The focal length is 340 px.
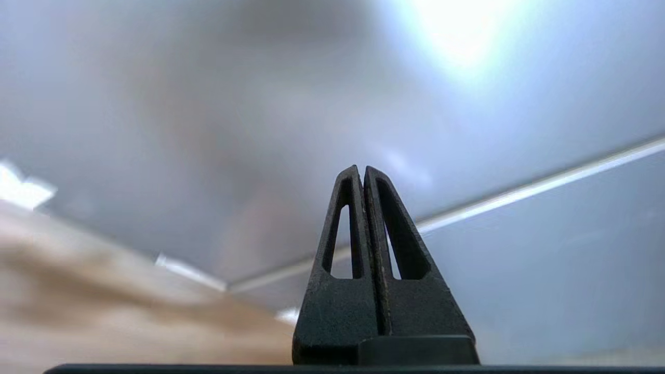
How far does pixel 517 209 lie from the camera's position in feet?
1.09

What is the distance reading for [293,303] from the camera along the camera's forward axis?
0.48 metres
